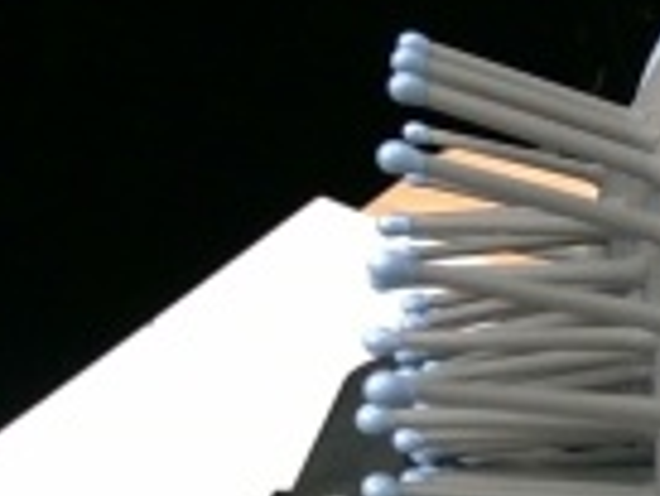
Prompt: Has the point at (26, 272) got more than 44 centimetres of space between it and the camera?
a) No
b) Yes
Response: b) Yes

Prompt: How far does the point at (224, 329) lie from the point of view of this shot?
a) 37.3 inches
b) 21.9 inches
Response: b) 21.9 inches

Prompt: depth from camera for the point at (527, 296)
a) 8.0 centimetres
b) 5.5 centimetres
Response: a) 8.0 centimetres

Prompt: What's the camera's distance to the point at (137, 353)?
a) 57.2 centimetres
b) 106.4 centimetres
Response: a) 57.2 centimetres

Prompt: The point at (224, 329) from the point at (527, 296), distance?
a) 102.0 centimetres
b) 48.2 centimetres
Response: b) 48.2 centimetres

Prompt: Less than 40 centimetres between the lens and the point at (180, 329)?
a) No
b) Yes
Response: a) No

